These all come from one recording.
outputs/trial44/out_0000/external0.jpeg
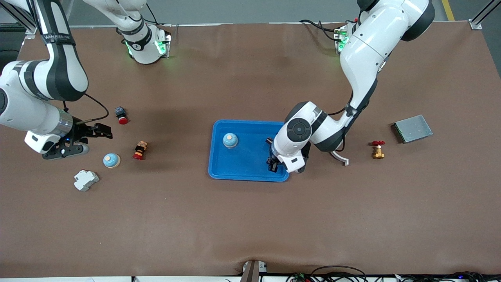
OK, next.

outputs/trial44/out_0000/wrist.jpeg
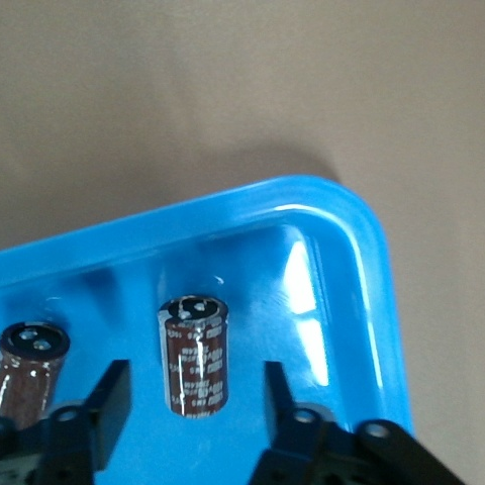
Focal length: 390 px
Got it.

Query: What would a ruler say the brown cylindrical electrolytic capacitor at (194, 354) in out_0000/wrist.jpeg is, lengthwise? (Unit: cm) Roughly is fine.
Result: 5 cm
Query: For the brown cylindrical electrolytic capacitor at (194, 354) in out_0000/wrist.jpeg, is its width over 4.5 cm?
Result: nope
